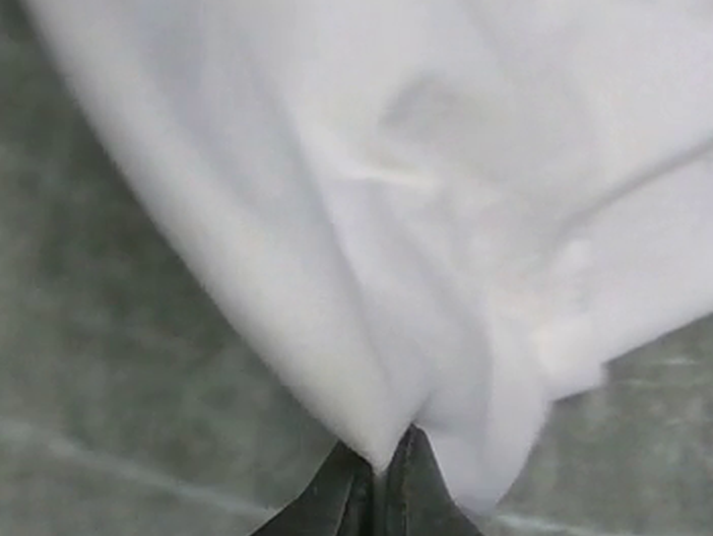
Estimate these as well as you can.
Give me the range from the camera to the surface at (208, 61). Use cm.
Approx. 21.4 cm.
Give me the range from the camera to the surface at (500, 61). Use cm.
Approx. 26.2 cm.
Give me the range from the camera to the surface at (141, 220). Use cm.
Approx. 25.1 cm.
Give me the range from the camera to the surface at (425, 512). Use cm.
Approx. 9.8 cm.
Give me the range from the camera to the surface at (445, 35). Use cm.
Approx. 25.1 cm.
